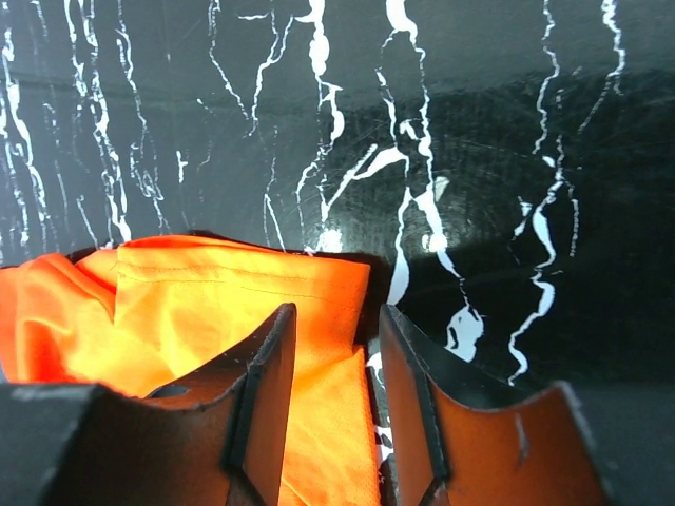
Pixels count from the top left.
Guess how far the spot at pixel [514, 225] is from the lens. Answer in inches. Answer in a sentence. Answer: In this image, the depth of the spot at pixel [514, 225] is roughly 4.7in.
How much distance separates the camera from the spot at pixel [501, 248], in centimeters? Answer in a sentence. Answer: The camera sees the spot at pixel [501, 248] at a depth of 12.3cm.
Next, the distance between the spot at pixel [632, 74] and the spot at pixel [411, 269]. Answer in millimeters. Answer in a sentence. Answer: The actual distance between the spot at pixel [632, 74] and the spot at pixel [411, 269] is close to 80mm.
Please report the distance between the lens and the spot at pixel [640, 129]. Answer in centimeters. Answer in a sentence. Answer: The range from the camera to the spot at pixel [640, 129] is 9.7cm.
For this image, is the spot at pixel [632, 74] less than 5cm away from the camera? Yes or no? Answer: No
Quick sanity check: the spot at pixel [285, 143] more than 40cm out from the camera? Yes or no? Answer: No
